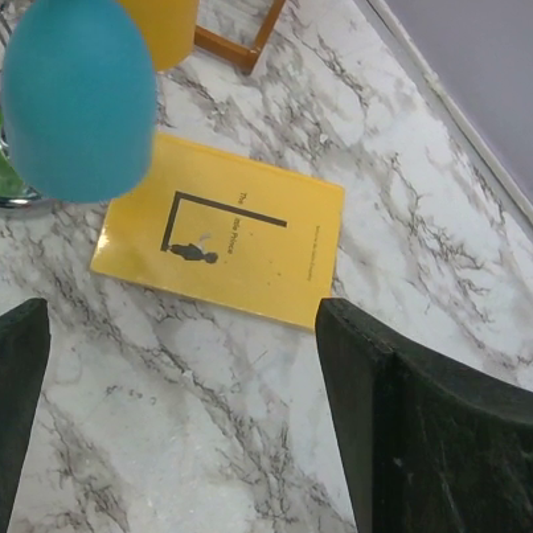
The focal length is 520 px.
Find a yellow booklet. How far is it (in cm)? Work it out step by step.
Location: (221, 228)
Edge pixels: (204, 299), (244, 157)
Apparent size = √((244 - 204)² + (299 - 157)²) = 148 px
True size ≈ 14.5 cm
Depth = focal length · true size / apparent size = 520 · 14.5 / 148 = 50.9 cm
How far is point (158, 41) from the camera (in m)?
0.308
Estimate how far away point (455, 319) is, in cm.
51.2
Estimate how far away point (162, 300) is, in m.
0.465
